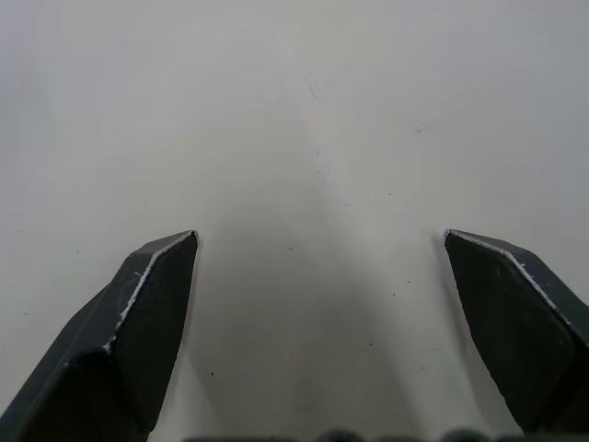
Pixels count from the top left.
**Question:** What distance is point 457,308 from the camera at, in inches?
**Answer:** The depth is 4.0 in.

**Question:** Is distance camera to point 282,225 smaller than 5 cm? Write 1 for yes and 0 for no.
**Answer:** 0

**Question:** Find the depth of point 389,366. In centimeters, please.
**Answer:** Around 9.3 cm.

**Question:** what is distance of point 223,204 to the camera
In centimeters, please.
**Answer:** I'd say 12.5 cm.

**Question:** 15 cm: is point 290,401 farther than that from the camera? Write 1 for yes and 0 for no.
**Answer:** 0

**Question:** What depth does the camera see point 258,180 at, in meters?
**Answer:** The depth is 0.131 m.

